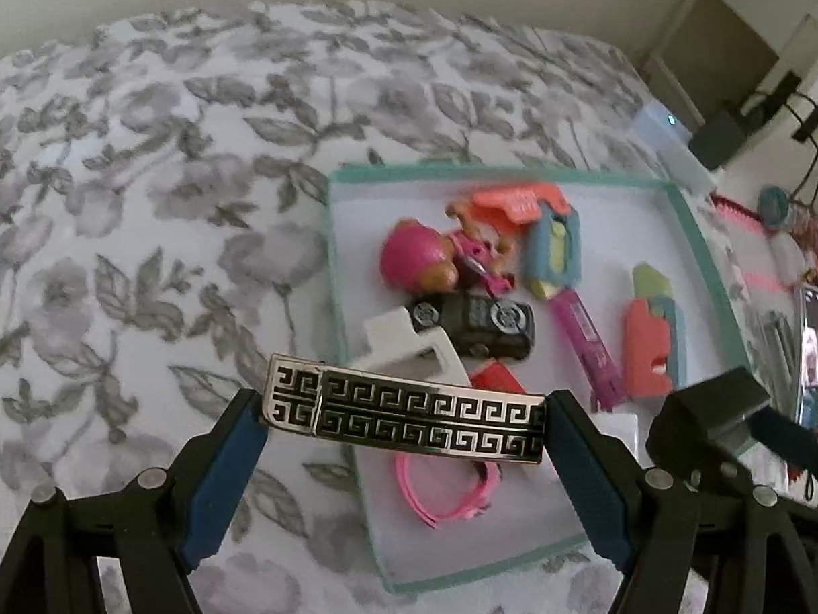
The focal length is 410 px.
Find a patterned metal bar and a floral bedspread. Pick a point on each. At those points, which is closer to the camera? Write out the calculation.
Patterned metal bar: pixel (311, 398), depth ≈ 10.4 cm
Floral bedspread: pixel (95, 226), depth ≈ 23.0 cm
Depths: 10.4 < 23.0
Closer to the camera: patterned metal bar
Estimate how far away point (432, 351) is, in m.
0.198
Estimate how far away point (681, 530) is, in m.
0.049
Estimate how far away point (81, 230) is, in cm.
22.6
